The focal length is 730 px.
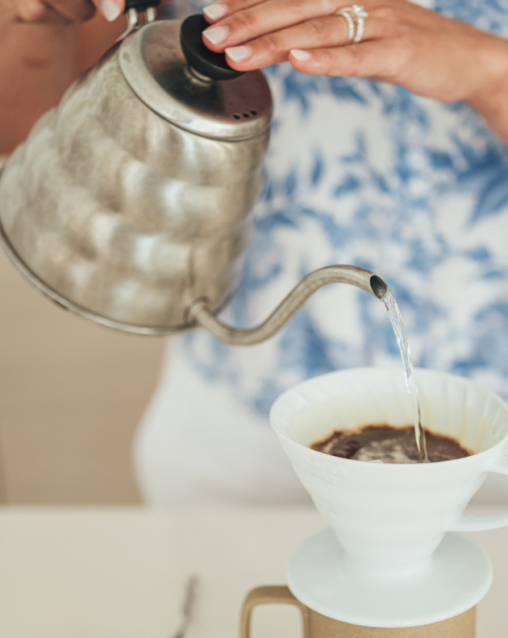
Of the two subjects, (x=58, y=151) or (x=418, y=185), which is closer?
(x=58, y=151)

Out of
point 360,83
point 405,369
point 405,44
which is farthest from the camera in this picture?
point 360,83

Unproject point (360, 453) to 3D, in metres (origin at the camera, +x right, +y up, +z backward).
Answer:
(0.06, -0.08, -0.43)

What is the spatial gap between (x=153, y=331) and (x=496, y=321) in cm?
38

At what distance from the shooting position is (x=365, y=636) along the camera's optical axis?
1.31ft

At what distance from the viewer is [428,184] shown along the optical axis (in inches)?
29.3

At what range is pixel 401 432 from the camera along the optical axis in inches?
17.8

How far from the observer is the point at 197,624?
0.59 metres

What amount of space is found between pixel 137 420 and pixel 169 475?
107cm

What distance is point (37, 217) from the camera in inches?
21.4

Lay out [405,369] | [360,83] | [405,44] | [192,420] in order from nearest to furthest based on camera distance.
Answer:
[405,369] → [405,44] → [360,83] → [192,420]

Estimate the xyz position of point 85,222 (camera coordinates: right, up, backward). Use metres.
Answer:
(-0.12, 0.07, -0.52)

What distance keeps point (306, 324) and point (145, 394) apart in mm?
1190

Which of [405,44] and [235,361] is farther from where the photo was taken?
[235,361]

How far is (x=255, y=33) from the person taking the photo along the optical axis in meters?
0.48

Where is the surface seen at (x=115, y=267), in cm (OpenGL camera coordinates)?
(-10, 4, -53)

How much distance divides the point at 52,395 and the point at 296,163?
1365mm

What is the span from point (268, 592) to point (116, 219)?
0.27 m

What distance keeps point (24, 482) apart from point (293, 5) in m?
1.76

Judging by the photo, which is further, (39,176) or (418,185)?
(418,185)

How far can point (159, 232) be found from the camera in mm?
518

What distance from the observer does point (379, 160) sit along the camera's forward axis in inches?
29.6

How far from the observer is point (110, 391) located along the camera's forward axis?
6.36ft
